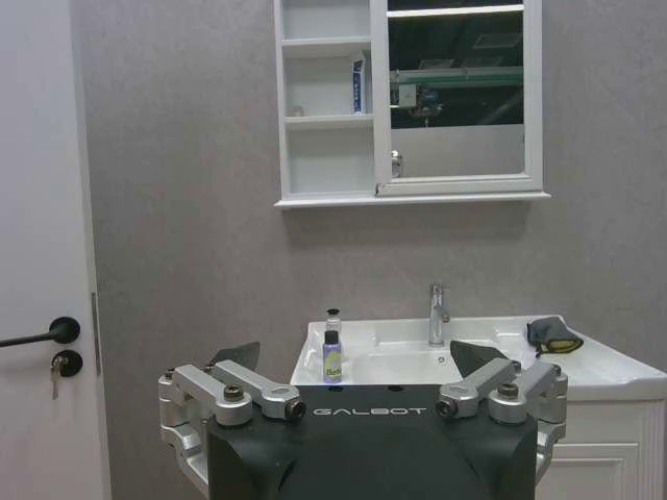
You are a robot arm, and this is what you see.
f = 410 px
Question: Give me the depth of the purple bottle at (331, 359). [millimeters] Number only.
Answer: 919

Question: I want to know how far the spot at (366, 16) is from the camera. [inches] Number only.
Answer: 45.9

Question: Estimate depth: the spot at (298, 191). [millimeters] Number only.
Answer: 1233

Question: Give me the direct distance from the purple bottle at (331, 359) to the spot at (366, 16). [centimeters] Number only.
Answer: 97.3

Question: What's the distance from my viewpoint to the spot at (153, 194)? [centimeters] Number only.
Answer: 123.9

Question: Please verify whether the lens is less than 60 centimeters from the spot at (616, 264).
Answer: no

